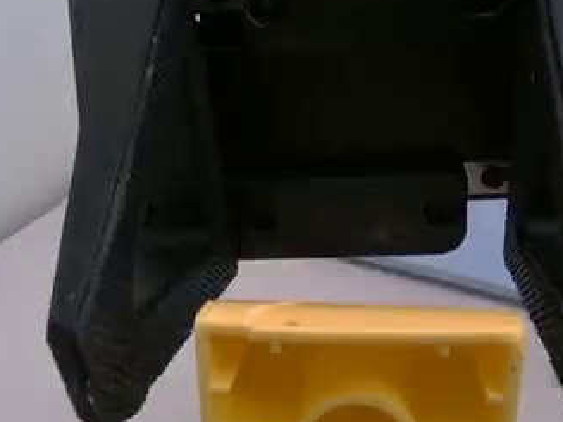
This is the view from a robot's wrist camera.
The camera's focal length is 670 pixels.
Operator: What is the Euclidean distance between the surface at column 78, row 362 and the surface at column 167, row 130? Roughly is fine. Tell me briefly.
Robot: About 46 millimeters, straight-line.
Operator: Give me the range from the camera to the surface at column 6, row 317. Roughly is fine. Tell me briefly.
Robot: 475 millimeters or so.
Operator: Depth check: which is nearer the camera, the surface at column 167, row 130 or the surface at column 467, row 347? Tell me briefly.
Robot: Going with the surface at column 467, row 347.
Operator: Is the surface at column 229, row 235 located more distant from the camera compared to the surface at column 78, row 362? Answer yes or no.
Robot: yes
